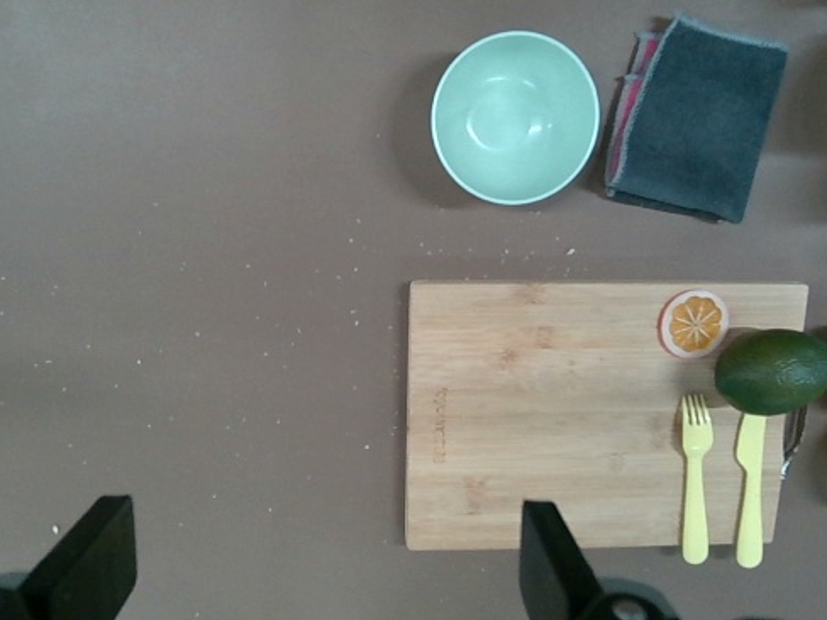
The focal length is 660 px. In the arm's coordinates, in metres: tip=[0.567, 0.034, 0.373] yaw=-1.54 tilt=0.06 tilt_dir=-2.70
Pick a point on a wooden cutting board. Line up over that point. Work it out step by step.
Wooden cutting board: at (544, 385)
Spot straight below the gripper: (348, 274)
Gap right in the image ~ 0.159 m
Gap up in the image ~ -0.093 m
Image right, in the arm's axes = (cos(yaw), sin(yaw)) = (cos(-1.54), sin(-1.54)) = (0.031, -1.000)
Image up, in the arm's axes = (-sin(yaw), cos(yaw)) = (1.000, 0.031)
Move = gap right * image right + gap up * image up = 0.159 * (0.031, -1.000) + (-0.093) * (1.000, 0.031) = (-0.088, -0.162) m
New position = tip + move = (0.567, 0.034) + (-0.088, -0.162) = (0.479, -0.128) m
Length of the move = sqrt((-0.088)**2 + (-0.162)**2) = 0.184 m
Lined up before the move (within 0.02 m)? 0.184 >= 0.02, so no
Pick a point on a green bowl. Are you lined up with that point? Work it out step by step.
Green bowl: at (514, 121)
Spot straight below the gripper: (348, 274)
Gap right in the image ~ 0.128 m
Gap up in the image ~ 0.119 m
Image right, in the arm's axes = (cos(yaw), sin(yaw)) = (cos(-1.54), sin(-1.54)) = (0.031, -1.000)
Image up, in the arm's axes = (-sin(yaw), cos(yaw)) = (1.000, 0.031)
Move = gap right * image right + gap up * image up = 0.128 * (0.031, -1.000) + 0.119 * (1.000, 0.031) = (0.123, -0.124) m
New position = tip + move = (0.567, 0.034) + (0.123, -0.124) = (0.690, -0.090) m
Length of the move = sqrt(0.123**2 + (-0.124)**2) = 0.175 m
Lined up (within 0.02 m)? 0.175 >= 0.02, so no
